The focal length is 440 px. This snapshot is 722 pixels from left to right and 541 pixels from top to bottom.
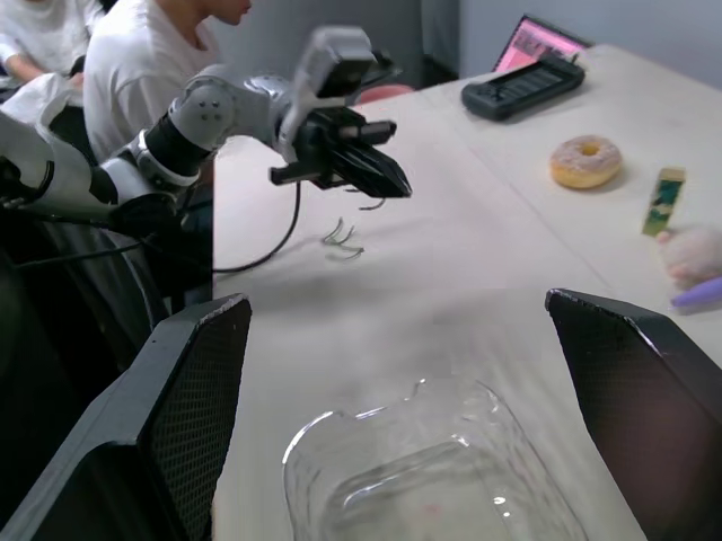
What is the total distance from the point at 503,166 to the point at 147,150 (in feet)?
1.45

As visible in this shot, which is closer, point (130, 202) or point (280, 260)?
point (130, 202)

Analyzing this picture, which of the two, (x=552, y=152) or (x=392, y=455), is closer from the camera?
(x=392, y=455)

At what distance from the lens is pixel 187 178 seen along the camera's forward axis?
0.43 metres

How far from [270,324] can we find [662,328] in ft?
1.37

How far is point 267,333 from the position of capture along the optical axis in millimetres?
451

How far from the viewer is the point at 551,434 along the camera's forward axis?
331 millimetres

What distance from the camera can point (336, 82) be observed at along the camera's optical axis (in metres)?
0.34

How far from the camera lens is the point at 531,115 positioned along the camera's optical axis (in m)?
0.69

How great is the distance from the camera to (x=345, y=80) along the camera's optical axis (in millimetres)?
339

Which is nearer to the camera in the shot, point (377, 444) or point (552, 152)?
point (377, 444)

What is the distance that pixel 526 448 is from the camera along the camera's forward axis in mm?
324

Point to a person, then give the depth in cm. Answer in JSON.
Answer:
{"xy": [146, 68], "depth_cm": 83.5}

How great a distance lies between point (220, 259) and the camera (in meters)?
0.55

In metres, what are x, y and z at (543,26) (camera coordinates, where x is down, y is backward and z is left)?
(-0.565, -1.010, -0.412)

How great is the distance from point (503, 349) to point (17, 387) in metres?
0.38

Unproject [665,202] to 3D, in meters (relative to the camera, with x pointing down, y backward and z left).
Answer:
(-0.068, -0.436, -0.300)

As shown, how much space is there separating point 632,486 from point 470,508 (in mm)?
269
